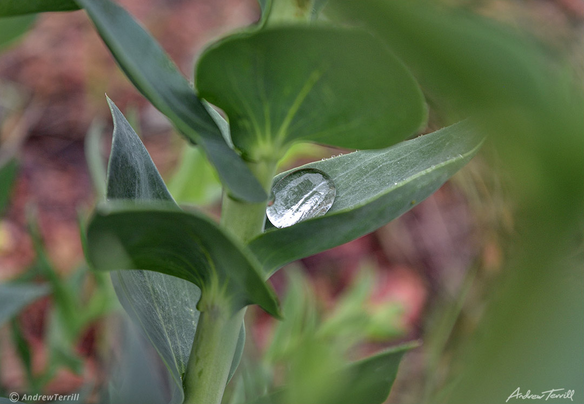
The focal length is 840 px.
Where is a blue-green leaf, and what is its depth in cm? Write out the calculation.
Location: (371, 193)
Edge pixels: (257, 257), (473, 132)
Span in the image = √((473 − 257)² + (257 − 132)²) = 250 px
Actual span ≈ 2.4 cm
Depth = focal length × actual span ÷ span in the image = 840 × 2.4 ÷ 250 = 8.1 cm
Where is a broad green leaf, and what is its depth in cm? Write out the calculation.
Location: (146, 286)
Edge pixels: (109, 100), (181, 401)
Span in the image = √((181 − 109)² + (401 − 100)²) = 309 px
Actual span ≈ 3.2 cm
Depth = focal length × actual span ÷ span in the image = 840 × 3.2 ÷ 309 = 8.7 cm
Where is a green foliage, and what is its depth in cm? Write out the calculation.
Location: (310, 90)
Edge pixels: (196, 78), (422, 101)
Span in the image = √((422 − 196)² + (101 − 78)²) = 227 px
Actual span ≈ 1.9 cm
Depth = focal length × actual span ÷ span in the image = 840 × 1.9 ÷ 227 = 7.0 cm
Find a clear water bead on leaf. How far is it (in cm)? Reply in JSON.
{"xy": [300, 197], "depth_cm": 8.9}
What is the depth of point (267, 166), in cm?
8.1
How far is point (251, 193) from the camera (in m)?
0.07
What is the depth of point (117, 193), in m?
0.08
